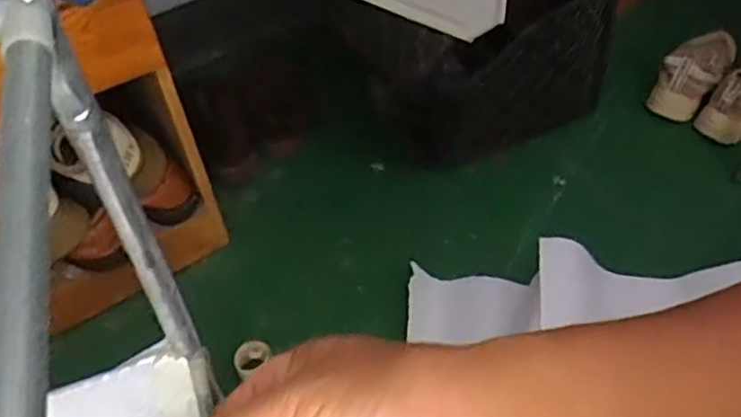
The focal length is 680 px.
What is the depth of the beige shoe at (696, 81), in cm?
125.0
